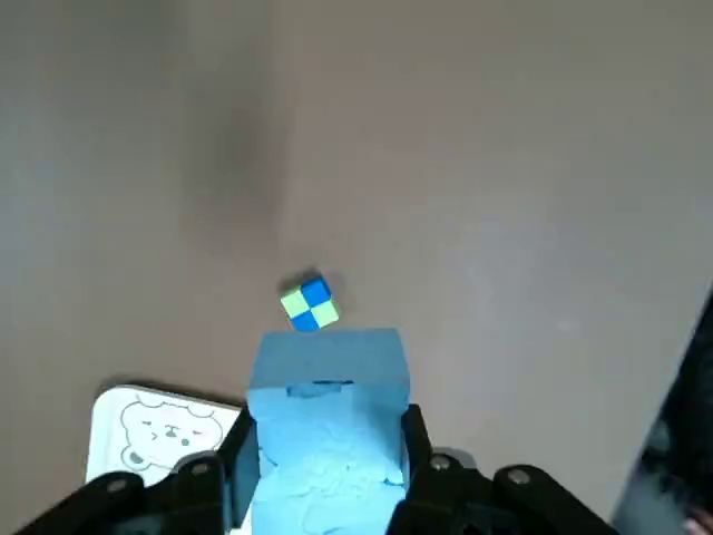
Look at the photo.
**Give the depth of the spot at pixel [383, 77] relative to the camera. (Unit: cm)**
34.8 cm

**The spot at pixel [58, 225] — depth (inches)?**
14.7 in

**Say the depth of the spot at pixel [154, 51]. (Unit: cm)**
34.0 cm

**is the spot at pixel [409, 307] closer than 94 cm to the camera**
yes

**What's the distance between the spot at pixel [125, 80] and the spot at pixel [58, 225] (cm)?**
13.8 cm

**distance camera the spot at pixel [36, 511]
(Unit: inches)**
17.5 in

